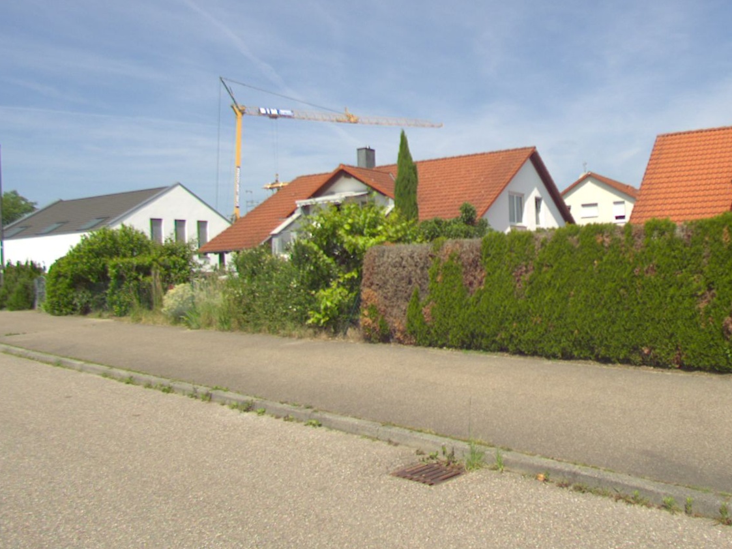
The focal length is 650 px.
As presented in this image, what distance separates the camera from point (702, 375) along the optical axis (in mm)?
6892

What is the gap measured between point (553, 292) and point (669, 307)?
1597 millimetres

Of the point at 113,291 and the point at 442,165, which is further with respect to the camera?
the point at 442,165

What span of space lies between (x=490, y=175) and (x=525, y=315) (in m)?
17.5

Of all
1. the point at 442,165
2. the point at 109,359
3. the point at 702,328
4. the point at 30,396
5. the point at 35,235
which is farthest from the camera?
the point at 35,235

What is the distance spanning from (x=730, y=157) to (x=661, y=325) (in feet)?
51.7

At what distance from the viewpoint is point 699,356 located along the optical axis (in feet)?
23.0

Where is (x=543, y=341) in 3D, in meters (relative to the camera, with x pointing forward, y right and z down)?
(8.58, 2.41, 0.88)

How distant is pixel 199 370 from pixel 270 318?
12.5ft

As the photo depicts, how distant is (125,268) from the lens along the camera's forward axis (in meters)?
19.5

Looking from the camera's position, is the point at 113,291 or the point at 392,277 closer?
the point at 392,277

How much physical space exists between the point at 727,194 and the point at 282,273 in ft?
44.5

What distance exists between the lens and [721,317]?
6.79 metres

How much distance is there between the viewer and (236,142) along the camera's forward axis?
58.0 meters

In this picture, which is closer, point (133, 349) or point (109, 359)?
point (109, 359)

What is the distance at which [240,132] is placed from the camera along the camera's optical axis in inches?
2289

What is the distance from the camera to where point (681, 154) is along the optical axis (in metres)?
21.2

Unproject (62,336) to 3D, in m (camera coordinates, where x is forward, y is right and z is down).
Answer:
(16.20, -6.91, 1.38)

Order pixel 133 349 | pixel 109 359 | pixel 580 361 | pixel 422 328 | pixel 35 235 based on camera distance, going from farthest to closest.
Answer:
pixel 35 235, pixel 133 349, pixel 109 359, pixel 422 328, pixel 580 361

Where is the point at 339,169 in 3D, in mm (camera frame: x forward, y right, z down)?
(27285, -1009, -4237)

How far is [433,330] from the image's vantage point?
1017 cm

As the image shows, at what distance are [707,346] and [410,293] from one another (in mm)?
4916

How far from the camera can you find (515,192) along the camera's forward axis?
25776mm
